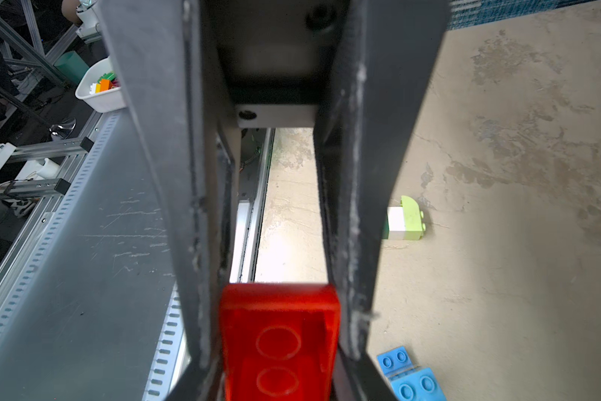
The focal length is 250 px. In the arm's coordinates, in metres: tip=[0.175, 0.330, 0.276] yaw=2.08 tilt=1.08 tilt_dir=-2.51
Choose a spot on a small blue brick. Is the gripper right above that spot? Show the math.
Small blue brick: at (394, 361)
Where the gripper would land: (326, 353)
Gap right in the image ≈ 0.073 m
Gap up in the image ≈ -0.006 m
Image right, in the arm's axes = (cos(yaw), sin(yaw)) = (cos(2.08), sin(2.08)) = (-0.487, 0.873)
Image up, in the arm's axes = (-sin(yaw), cos(yaw)) = (-0.873, -0.487)
Move = gap right × image right + gap up × image up = 0.073 × (-0.487, 0.873) + (-0.006) × (-0.873, -0.487) = (-0.030, 0.067) m
Goal = tip + move = (0.175, 0.330) + (-0.030, 0.067) = (0.145, 0.397) m
Distance to move = √((-0.030)² + 0.067²) = 0.073 m
Lined up (within 0.02 m)? 0.073 ≥ 0.02, so no
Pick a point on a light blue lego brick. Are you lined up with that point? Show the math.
Light blue lego brick: at (417, 390)
Where the gripper would land: (326, 353)
Gap right in the image ≈ 0.083 m
Gap up in the image ≈ -0.027 m
Image right, in the arm's axes = (cos(yaw), sin(yaw)) = (cos(2.08), sin(2.08)) = (-0.487, 0.873)
Image up, in the arm's axes = (-sin(yaw), cos(yaw)) = (-0.873, -0.487)
Move = gap right × image right + gap up × image up = 0.083 × (-0.487, 0.873) + (-0.027) × (-0.873, -0.487) = (-0.017, 0.086) m
Goal = tip + move = (0.175, 0.330) + (-0.017, 0.086) = (0.158, 0.416) m
Distance to move = √((-0.017)² + 0.086²) = 0.088 m
Lined up (within 0.02 m)? 0.088 ≥ 0.02, so no
